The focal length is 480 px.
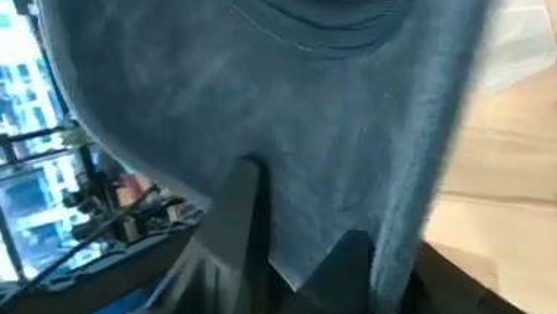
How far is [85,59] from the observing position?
16.8 centimetres

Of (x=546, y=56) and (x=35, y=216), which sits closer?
(x=546, y=56)

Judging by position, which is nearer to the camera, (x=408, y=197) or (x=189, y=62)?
(x=408, y=197)

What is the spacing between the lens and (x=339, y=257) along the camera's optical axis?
0.087 metres

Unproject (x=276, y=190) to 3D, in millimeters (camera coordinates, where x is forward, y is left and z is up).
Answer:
(156, 0, -11)

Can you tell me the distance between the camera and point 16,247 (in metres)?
3.840

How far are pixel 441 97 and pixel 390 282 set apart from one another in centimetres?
3.4

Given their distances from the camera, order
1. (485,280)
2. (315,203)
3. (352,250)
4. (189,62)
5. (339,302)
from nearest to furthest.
(339,302), (352,250), (315,203), (189,62), (485,280)

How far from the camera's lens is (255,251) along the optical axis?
0.159 m

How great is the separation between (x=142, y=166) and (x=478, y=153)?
0.283 m

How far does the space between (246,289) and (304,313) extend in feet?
0.310

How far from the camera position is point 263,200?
15.7cm

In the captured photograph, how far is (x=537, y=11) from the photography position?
0.960 ft

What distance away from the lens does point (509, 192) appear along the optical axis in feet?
1.149

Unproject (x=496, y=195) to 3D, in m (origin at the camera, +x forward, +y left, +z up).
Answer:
(0.363, -0.175, -0.031)

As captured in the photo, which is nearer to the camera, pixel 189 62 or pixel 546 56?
pixel 189 62

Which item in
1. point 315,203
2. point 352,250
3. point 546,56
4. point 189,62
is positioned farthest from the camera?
point 546,56

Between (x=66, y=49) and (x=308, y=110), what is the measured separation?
0.082 metres

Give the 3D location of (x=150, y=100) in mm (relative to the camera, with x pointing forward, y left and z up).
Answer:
(173, 43, 19)

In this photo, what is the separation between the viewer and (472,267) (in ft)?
1.345

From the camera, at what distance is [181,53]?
0.167 metres

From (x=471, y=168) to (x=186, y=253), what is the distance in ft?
0.928

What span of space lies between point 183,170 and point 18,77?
420.8cm
